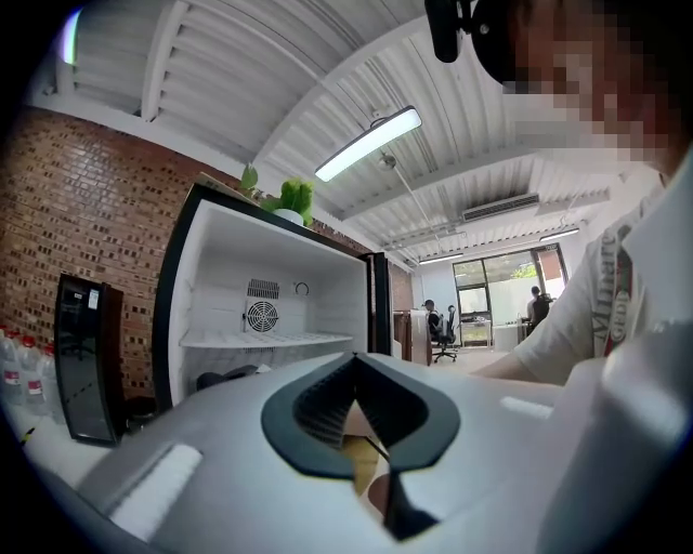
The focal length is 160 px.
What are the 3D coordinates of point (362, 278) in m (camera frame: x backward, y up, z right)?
(-0.423, -0.012, 0.031)

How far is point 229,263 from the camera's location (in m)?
0.352

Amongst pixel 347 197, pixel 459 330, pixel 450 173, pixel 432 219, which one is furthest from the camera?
pixel 459 330

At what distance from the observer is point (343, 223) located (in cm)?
296.0

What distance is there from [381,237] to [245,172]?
3.720m

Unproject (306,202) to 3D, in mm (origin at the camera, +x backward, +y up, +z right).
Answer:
(-427, 198, -120)

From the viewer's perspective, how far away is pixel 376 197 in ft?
8.213

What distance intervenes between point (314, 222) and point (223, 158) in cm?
147.5

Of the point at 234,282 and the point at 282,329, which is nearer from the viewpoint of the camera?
the point at 234,282

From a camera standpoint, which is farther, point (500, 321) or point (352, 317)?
point (500, 321)

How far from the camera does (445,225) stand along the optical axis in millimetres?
3000

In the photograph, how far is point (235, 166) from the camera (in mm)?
1501

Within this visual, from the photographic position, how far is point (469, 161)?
1.598 m

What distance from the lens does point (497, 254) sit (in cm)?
355.3

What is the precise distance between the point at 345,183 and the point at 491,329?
4.747 m

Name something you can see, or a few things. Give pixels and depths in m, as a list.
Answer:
- ceiling lamp [368, 142]: 1.226 m

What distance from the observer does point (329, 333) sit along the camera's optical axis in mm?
460

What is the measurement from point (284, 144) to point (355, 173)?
1.005 m
